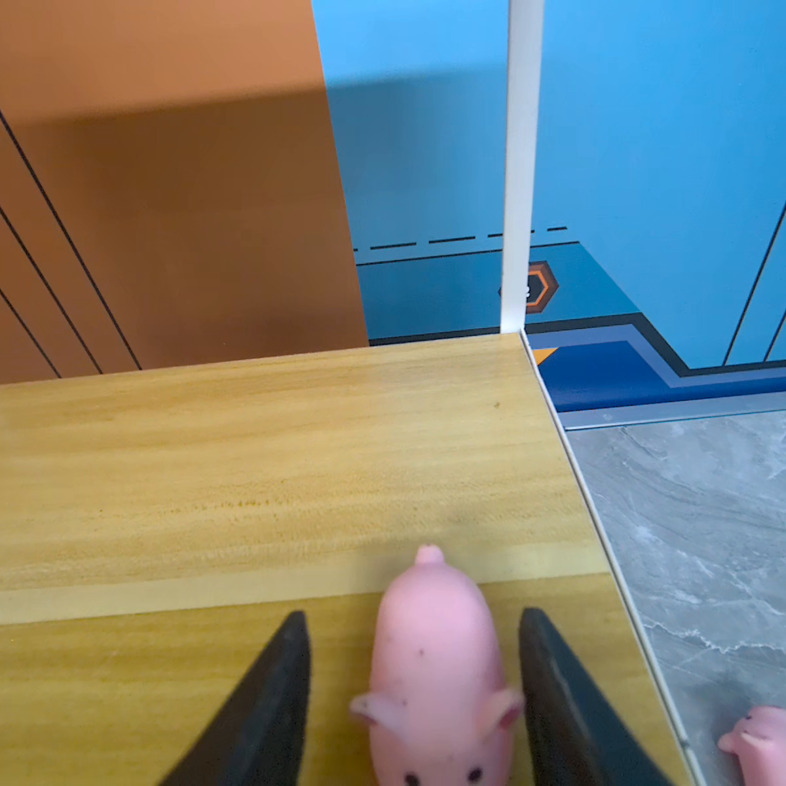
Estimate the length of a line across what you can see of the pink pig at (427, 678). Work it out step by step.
Actual size ≈ 3.1 cm
Opposite edges: (350, 708), (499, 651)
Apparent size = √((499 - 350)² + (708 - 651)²) = 160 px
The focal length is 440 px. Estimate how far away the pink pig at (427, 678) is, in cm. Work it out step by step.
Distance from the camera = focal length · actual size / apparent size = 440 · 3.1 / 160 = 8.5 cm
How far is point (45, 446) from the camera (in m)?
0.187
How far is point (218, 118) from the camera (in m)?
0.278
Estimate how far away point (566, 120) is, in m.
0.289
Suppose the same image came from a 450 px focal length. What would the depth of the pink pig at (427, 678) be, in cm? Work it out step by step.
Distance from the camera = focal length · actual size / apparent size = 450 · 3.1 / 160 = 8.7 cm
